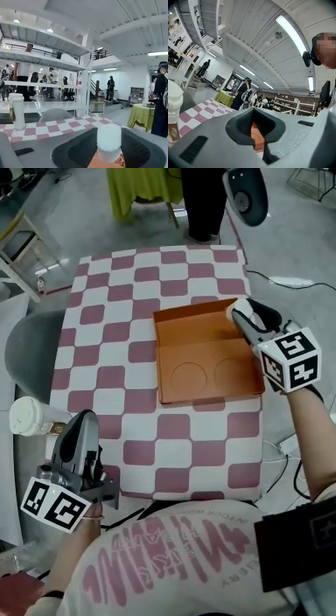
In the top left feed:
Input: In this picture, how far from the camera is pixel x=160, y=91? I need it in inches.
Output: 27.6 in.
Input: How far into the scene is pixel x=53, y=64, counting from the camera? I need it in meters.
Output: 1.644 m.
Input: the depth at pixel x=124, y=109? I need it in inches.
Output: 144.3 in.
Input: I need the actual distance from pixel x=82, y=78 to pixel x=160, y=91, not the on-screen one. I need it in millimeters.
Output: 1703 mm.
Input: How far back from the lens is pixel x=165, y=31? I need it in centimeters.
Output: 115.6 cm.
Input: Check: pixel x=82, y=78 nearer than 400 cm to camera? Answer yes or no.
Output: Yes.
